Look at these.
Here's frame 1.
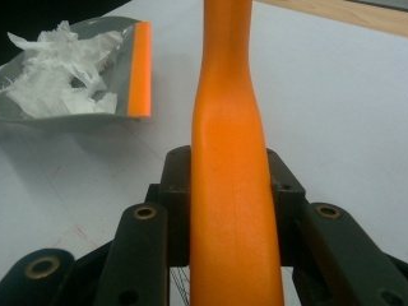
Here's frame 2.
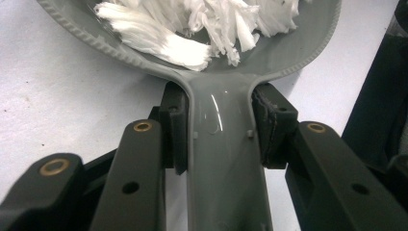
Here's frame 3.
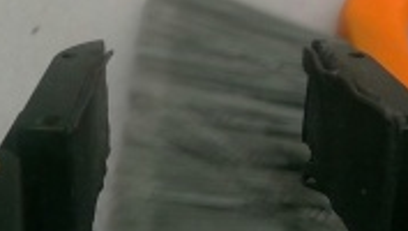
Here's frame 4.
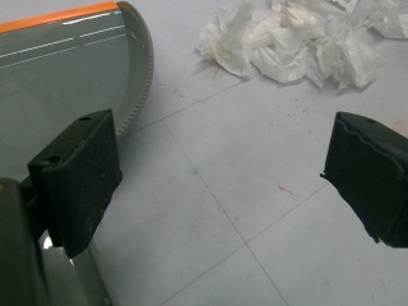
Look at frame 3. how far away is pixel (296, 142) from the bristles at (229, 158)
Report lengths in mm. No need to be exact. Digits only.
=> 20
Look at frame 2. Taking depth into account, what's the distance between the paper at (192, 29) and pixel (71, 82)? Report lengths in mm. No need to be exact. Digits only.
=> 68
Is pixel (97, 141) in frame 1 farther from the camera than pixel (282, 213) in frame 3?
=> yes
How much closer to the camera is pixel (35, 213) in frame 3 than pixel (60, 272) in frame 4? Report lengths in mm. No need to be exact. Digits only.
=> 61
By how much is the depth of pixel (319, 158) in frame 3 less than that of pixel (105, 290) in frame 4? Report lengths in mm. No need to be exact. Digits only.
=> 37
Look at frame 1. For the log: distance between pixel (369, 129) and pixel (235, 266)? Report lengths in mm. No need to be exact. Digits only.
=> 234
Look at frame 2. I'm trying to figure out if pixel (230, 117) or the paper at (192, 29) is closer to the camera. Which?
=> pixel (230, 117)
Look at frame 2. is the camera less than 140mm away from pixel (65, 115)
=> yes
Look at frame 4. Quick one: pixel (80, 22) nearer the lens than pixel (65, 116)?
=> no
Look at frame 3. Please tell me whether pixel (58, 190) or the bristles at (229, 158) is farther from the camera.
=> bristles at (229, 158)
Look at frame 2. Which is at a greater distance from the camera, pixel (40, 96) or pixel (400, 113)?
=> pixel (400, 113)
